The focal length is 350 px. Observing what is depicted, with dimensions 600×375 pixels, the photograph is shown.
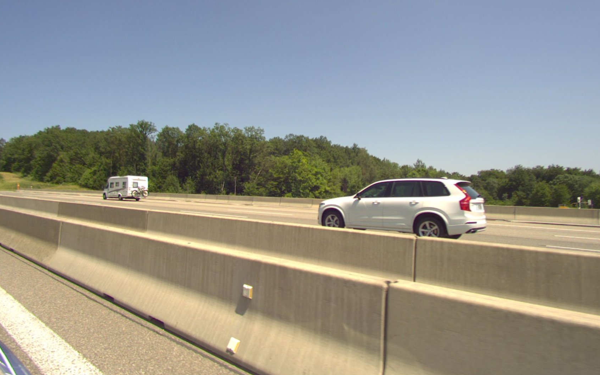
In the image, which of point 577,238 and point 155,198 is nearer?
point 577,238

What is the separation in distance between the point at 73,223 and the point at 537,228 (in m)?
12.0

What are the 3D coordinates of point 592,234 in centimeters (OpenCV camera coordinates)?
(589, 91, 750)

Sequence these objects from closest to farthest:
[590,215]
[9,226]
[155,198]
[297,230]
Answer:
[590,215] < [9,226] < [297,230] < [155,198]

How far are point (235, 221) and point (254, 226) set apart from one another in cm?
247

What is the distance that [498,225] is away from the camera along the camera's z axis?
27.5 feet

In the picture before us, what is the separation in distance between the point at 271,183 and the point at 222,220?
201ft

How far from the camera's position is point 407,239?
413 inches

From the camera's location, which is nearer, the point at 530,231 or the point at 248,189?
the point at 530,231

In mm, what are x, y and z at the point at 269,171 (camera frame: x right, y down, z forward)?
(-6783, -3381, 76917)

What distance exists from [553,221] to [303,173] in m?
60.3

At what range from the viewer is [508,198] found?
329 inches

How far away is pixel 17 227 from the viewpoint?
7595 mm

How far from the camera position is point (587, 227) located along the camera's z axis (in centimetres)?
752

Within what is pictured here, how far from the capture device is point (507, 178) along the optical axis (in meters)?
8.58

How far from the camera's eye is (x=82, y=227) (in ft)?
31.5

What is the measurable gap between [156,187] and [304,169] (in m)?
37.5

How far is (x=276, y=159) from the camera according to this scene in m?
78.7

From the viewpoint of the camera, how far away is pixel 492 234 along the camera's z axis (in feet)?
27.7

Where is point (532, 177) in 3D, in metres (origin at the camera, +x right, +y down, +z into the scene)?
(5.25, -0.22, 8.30)

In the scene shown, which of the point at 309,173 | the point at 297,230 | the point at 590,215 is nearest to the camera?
the point at 590,215

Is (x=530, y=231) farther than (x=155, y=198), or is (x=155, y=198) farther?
(x=155, y=198)

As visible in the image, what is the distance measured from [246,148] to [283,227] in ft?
222
